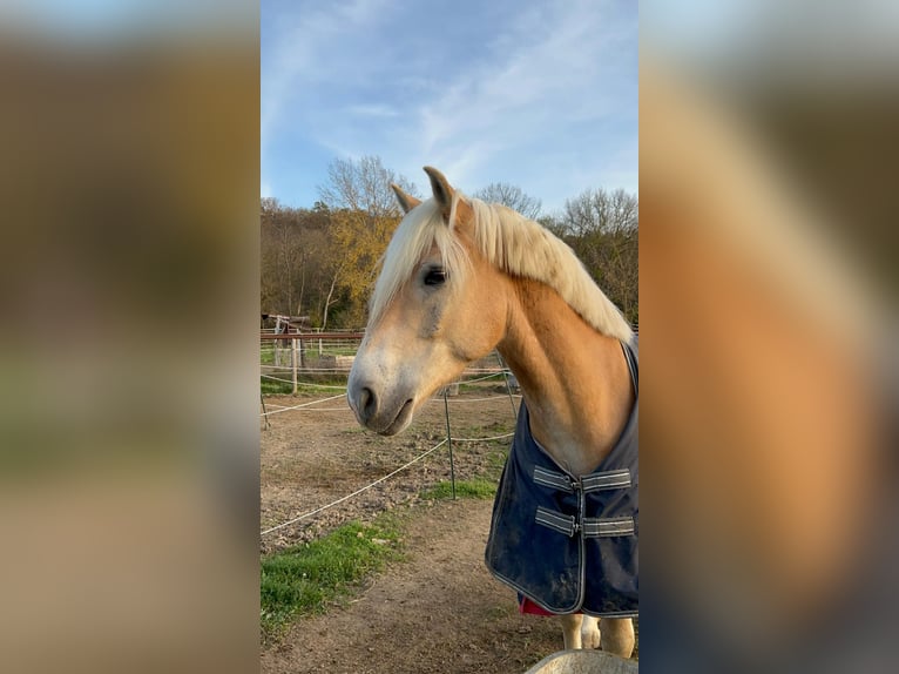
Prompt: How far is the palomino horse near (538, 337) to the blue horse blanket near (569, 524) in centimeters? Just the number.
Response: 61

